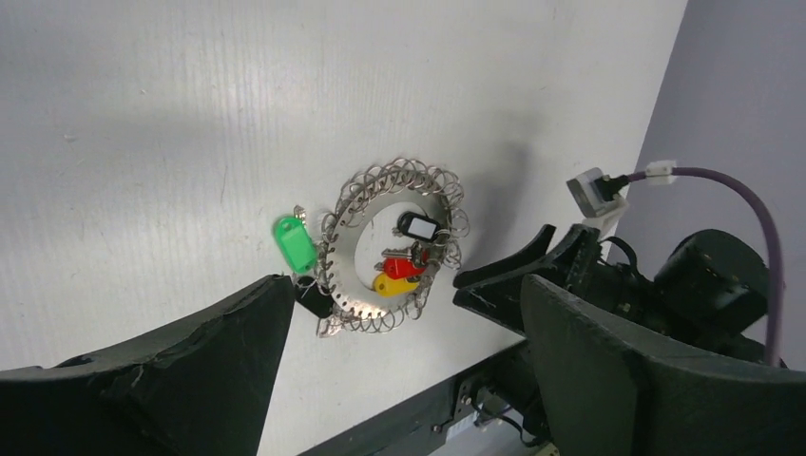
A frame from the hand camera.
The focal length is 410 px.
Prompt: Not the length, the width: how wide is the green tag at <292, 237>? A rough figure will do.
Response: about 0.02 m

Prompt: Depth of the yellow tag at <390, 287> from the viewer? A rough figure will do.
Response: about 0.39 m

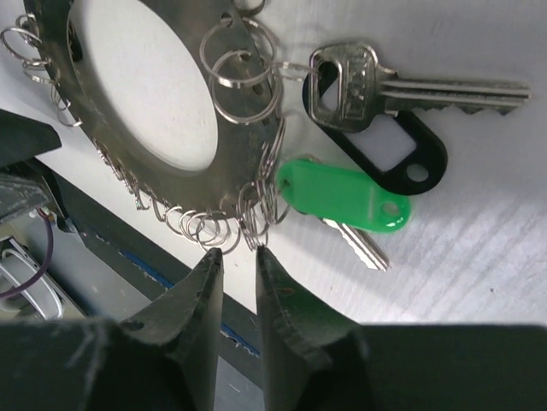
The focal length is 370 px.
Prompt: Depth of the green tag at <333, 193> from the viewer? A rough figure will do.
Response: about 0.13 m

